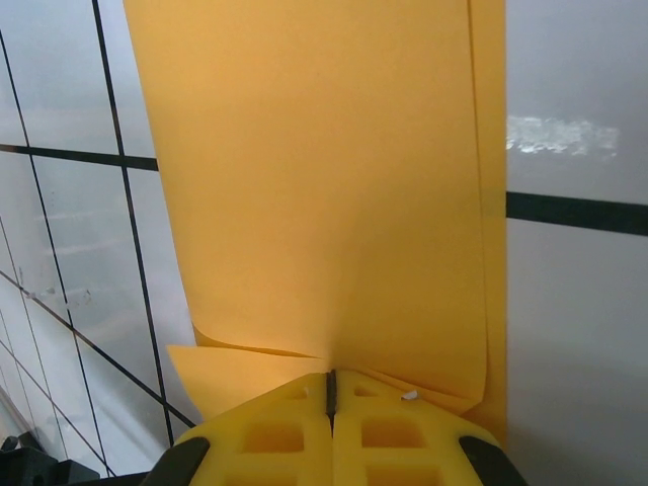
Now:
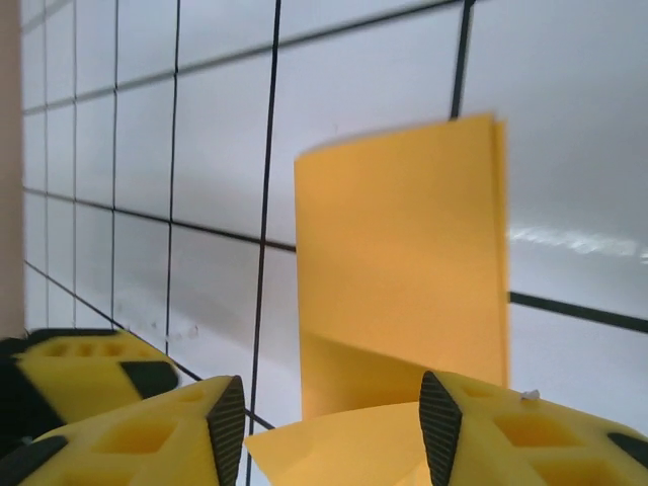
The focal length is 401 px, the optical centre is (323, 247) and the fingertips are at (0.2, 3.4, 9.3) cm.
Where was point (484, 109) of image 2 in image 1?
out of view
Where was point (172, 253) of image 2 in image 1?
[42, 193]
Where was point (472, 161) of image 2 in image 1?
out of view
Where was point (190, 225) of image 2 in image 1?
[49, 148]
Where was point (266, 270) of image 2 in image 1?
[136, 203]
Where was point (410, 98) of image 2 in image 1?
out of view
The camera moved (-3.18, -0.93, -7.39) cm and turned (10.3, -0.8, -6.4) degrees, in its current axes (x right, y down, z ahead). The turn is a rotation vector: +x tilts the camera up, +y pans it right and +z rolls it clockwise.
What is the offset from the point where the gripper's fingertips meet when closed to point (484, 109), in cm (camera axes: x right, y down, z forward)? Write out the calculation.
In image 1: out of view, so can't triangulate
Depth by eye ≈ 13.5 cm
Right of the camera = (x - centre x) × depth / focal length = (484 - 323) × 13.5 / 401 = 5.4 cm
Down from the camera = (y - centre y) × depth / focal length = (109 - 247) × 13.5 / 401 = -4.6 cm
Offset = (right, down, depth) - fingertips = (5.4, -4.6, 13.5) - (0.2, 3.4, 9.3) = (5.2, -8.0, 4.2) cm
Would the fingertips close on that exact spot? no
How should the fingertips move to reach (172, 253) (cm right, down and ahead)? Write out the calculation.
In image 1: (42, 193)
Lens distortion: small
With the camera's turn undone = (42, 193) rotated by (-10.3, 0.8, 6.4) degrees = (58, 236)
Parallax in x = 58 - 172 = -114 px
Pixels from centre = 58 - 323 = -265 px
Depth = (focal length × move right - pixels from centre × move ahead) / parallax = (401 × (-3.18) - (-265) × (-7.39)) / (-114) = (-1275.18 - 1958.35) / (-114) = -3233.53 / (-114) = 28.4 cm
Right of the camera = (x - centre x) × depth / focal length = (172 - 323) × 28.4 / 401 = -10.7 cm
Down from the camera = (y - centre y) × depth / focal length = (253 - 247) × 28.4 / 401 = 0.4 cm
Offset = (right, down, depth) - fingertips = (-10.7, 0.4, 28.4) - (0.2, 3.4, 9.3) = (-10.9, -3.0, 19.1) cm
Would the fingertips close on that exact spot? no
